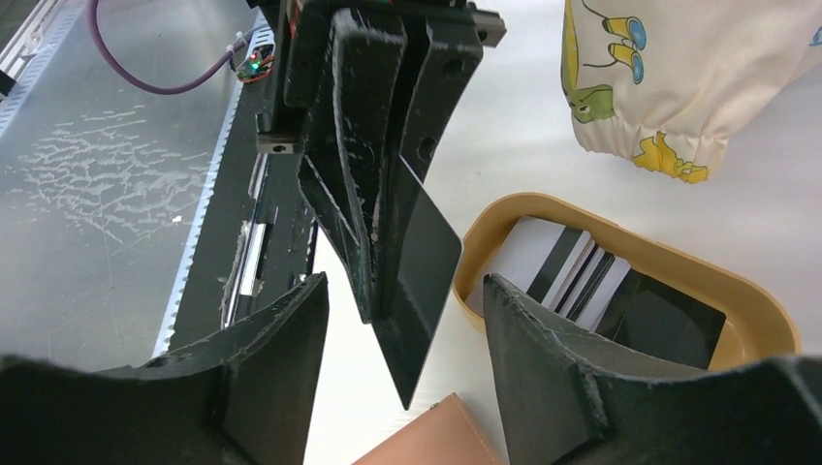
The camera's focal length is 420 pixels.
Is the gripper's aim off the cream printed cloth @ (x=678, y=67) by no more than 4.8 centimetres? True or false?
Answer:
false
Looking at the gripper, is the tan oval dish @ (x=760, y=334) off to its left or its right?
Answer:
right
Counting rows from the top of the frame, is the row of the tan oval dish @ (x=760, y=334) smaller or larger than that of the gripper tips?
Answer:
larger
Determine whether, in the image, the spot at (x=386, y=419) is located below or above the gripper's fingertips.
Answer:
below
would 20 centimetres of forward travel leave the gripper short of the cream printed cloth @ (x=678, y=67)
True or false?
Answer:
false
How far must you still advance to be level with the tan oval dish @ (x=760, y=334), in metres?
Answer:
0.026 metres
